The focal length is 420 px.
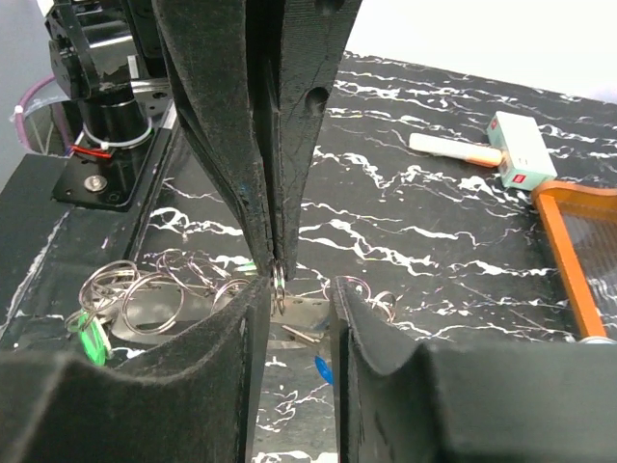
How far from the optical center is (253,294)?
0.13 m

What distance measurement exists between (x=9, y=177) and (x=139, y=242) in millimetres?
146

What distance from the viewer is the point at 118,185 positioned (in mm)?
409

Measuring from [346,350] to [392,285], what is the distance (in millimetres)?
306

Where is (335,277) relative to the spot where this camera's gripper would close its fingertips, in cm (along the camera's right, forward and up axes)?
(3.0, 24.2, -2.4)

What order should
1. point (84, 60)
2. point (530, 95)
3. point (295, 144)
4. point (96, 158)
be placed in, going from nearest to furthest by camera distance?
point (295, 144) < point (84, 60) < point (96, 158) < point (530, 95)

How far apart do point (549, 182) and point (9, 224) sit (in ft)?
1.81

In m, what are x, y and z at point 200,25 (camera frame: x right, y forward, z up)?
(-0.027, 0.105, 0.051)

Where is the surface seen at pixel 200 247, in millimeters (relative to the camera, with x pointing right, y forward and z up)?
(-100, 388, -15)

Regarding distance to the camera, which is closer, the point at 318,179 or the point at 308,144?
the point at 308,144

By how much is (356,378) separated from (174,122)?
17.83 inches

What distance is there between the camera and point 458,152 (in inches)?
20.51

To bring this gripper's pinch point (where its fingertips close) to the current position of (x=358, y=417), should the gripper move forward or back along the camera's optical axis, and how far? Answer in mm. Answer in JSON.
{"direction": "back", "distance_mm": 71}

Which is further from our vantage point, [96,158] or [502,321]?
[96,158]

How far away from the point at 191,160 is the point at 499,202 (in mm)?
360

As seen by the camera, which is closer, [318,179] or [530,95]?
[318,179]

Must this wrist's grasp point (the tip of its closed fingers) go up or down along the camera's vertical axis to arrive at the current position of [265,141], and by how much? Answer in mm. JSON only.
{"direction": "up", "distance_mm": 49}

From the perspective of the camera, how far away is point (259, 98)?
134mm

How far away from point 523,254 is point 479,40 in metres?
0.39

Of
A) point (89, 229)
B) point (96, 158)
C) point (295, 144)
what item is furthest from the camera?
point (96, 158)

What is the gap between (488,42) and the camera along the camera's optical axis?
0.66 meters

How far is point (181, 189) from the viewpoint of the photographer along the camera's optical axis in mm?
426

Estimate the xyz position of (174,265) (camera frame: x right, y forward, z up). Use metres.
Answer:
(-0.119, 0.372, -0.030)

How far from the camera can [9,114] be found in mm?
451

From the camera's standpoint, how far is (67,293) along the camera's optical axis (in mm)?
342

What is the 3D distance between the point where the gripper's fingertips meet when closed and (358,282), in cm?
24.7

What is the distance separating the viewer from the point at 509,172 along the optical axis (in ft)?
1.65
